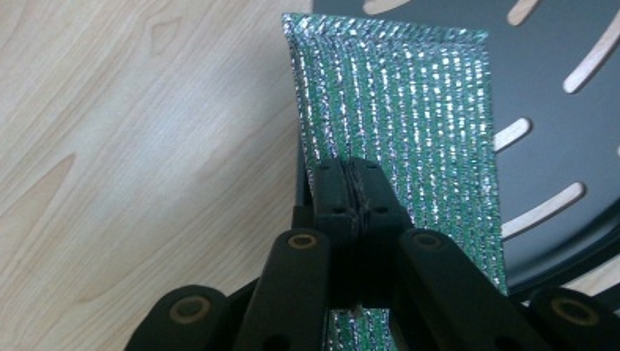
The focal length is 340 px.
Let me know the depth of the dark grey fan-shaped slotted tray at column 578, row 88.
Answer:
15.4 centimetres.
How far off is the spot at pixel column 203, row 205 from whoever took this picture?
Answer:
16.8 centimetres.
If I'm looking through this camera, how far away is the spot at pixel column 573, row 22?
Answer:
15.2 centimetres.
Along the viewing direction, how far away is the spot at pixel column 244, row 251?
Answer:
16.9 centimetres.
